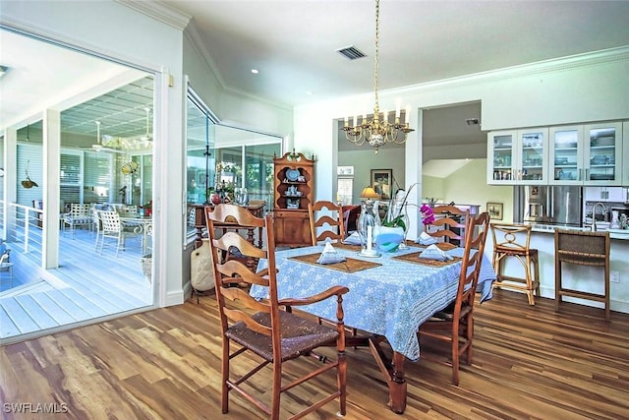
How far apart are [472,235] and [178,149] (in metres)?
2.83

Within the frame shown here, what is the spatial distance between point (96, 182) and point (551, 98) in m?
7.33

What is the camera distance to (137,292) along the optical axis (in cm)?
392

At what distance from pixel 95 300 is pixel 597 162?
19.0 feet

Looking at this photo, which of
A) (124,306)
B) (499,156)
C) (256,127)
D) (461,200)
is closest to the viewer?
(124,306)

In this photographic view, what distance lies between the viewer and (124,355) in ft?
7.97

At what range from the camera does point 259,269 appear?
2.29m

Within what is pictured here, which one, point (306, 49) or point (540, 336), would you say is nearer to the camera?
point (540, 336)

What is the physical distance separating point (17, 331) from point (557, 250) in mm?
4981

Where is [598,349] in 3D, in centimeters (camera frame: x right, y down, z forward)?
(220, 108, 266)

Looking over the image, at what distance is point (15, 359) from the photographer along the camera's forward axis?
231 centimetres

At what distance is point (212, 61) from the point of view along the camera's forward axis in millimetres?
4312

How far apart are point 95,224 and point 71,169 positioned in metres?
1.00

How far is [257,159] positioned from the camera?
6648 mm

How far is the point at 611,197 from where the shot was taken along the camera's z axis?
4.00 meters

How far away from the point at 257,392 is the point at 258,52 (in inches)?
139

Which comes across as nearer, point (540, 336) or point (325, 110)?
point (540, 336)

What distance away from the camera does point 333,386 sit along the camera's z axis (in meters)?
2.11

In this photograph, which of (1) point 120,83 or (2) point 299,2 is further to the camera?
(1) point 120,83

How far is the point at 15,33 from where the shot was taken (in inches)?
99.3

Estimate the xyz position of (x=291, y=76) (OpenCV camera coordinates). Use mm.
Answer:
(-323, -1867, 4789)

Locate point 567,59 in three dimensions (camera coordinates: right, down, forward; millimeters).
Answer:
(2927, -1739, 3965)

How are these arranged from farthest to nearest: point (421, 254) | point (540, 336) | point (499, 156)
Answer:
point (499, 156), point (540, 336), point (421, 254)
